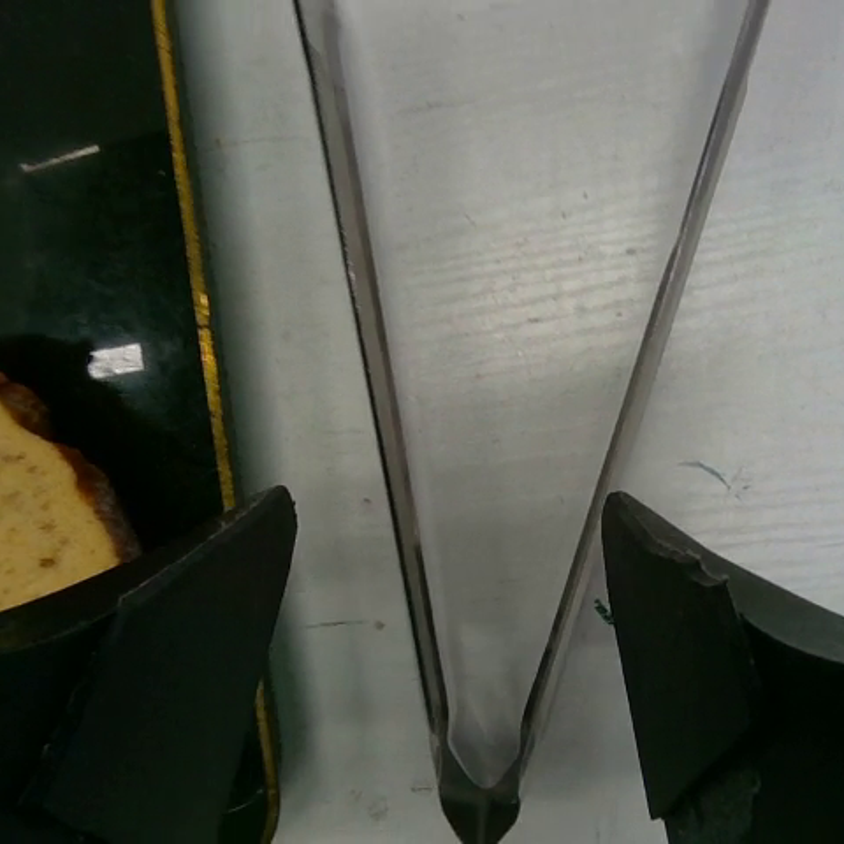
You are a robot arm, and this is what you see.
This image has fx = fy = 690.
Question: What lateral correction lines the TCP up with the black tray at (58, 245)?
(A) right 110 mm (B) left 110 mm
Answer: B

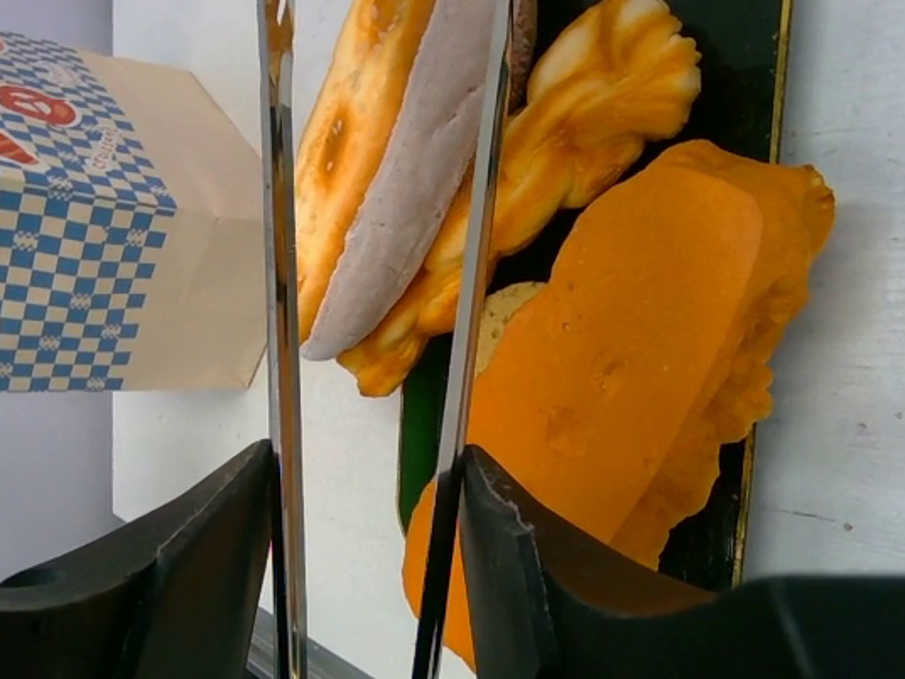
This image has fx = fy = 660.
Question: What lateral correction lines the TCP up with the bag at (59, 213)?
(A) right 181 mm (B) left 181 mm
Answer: B

